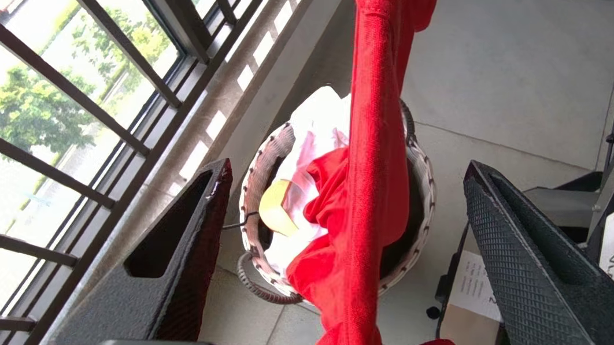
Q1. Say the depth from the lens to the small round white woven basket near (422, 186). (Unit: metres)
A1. approx. 0.672 m

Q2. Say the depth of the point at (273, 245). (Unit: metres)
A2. approx. 0.710 m

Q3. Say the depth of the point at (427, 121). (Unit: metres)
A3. approx. 1.158 m

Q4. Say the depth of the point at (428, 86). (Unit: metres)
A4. approx. 1.209 m

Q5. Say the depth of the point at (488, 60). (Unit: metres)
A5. approx. 1.206 m

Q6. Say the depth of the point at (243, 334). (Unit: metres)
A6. approx. 0.937 m

